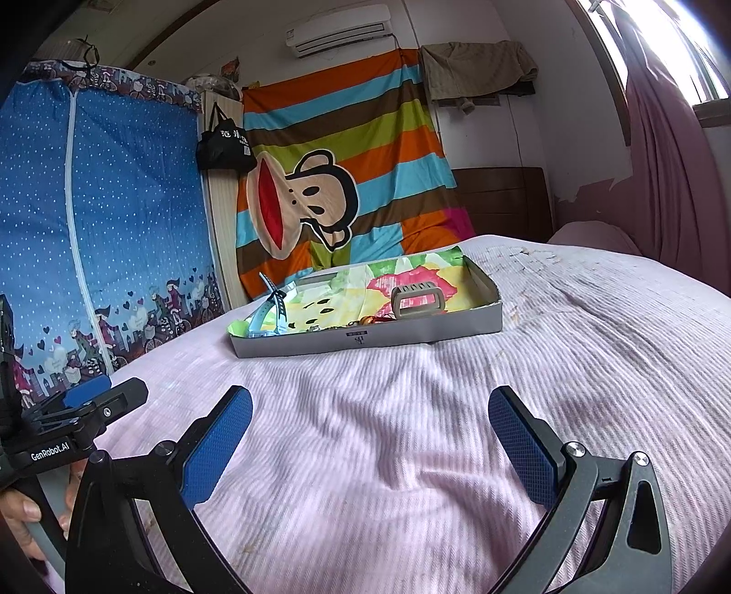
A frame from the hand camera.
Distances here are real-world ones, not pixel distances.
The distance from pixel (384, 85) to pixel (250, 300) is 1.7 m.
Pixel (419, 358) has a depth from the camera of 0.3 m.
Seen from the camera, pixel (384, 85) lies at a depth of 1.4 m.
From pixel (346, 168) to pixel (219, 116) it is 0.9 m.
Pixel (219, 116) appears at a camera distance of 1.2 m.
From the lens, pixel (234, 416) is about 0.1 m away.
